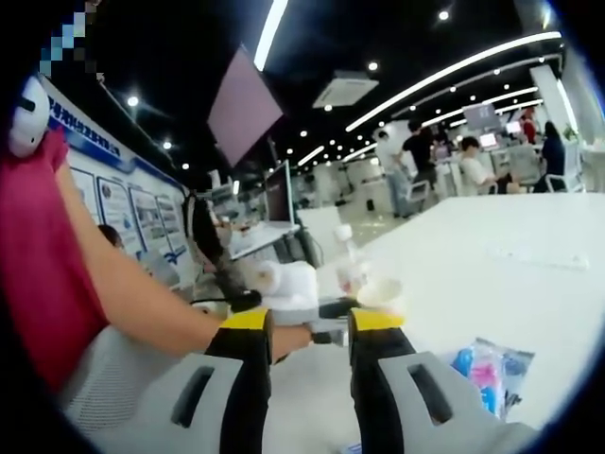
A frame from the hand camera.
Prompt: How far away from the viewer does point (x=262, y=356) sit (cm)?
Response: 6.9 cm.

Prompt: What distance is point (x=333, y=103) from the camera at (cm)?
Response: 320.9 cm, roughly.

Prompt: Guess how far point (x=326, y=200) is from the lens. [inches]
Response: Roughly 186.9 in from the viewpoint.

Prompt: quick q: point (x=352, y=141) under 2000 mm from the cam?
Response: No.

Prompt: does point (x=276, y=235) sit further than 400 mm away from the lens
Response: Yes.

